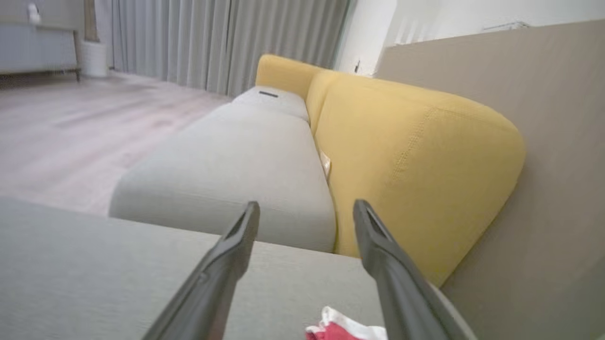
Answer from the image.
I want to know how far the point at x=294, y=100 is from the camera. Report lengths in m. 2.080 m
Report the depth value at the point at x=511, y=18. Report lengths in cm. 90.2 cm
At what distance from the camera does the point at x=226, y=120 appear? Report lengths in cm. 99.6 cm
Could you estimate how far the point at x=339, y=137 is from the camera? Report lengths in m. 0.891 m
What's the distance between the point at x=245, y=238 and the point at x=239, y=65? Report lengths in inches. 147.8 in
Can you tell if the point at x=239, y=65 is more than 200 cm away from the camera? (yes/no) yes
